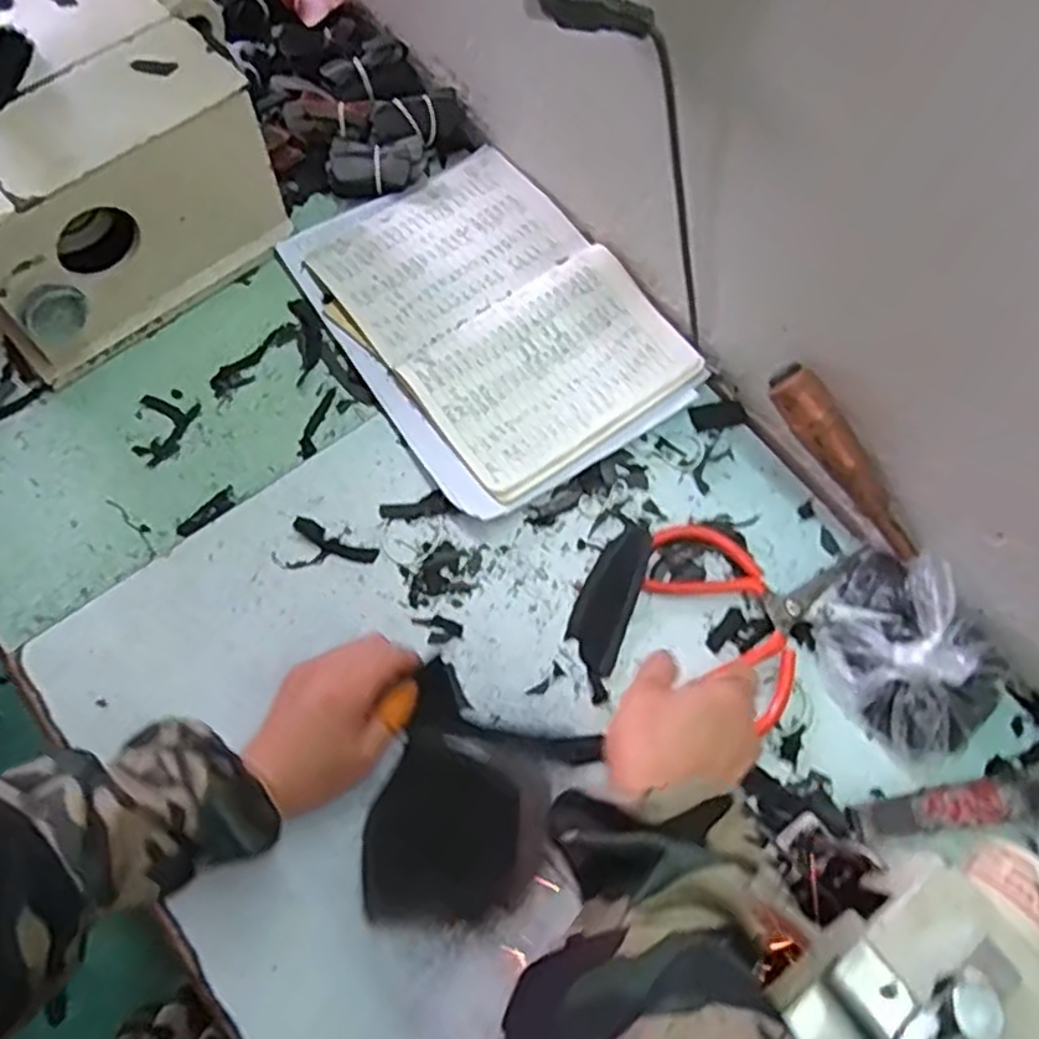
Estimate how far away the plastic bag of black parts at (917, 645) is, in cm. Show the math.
Edges: (852, 567), (960, 749)
Actual size parallel to the image plane ≈ 14.3 cm
Size in pixels = sqrt((960 - 852)^2 + (749 - 567)^2) = 212 px
Focal length ≈ 790 px
Distance from the camera = focal length * actual size / size in pixels = 790 * 14.3 / 212 = 53.3 cm
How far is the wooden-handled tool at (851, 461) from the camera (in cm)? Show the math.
Edges: (782, 370), (908, 559)
Actual size parallel to the image plane ≈ 15.8 cm
Size in pixels = sqrt((908 - 782)^2 + (559 - 370)^2) = 227 px
Distance from the camera = focal length * actual size / size in pixels = 790 * 15.8 / 227 = 55.0 cm
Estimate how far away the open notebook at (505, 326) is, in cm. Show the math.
Edges: (407, 192), (603, 442)
Actual size parallel to the image plane ≈ 25.8 cm
Size in pixels = sqrt((603 - 407)^2 + (442 - 192)^2) = 318 px
Distance from the camera = focal length * actual size / size in pixels = 790 * 25.8 / 318 = 64.1 cm
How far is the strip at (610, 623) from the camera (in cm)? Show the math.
Edges: (647, 529), (593, 701)
Actual size parallel to the image plane ≈ 13.1 cm
Size in pixels = sqrt((647 - 593)^2 + (701 - 529)^2) = 180 px
Distance from the camera = focal length * actual size / size in pixels = 790 * 13.1 / 180 = 57.5 cm
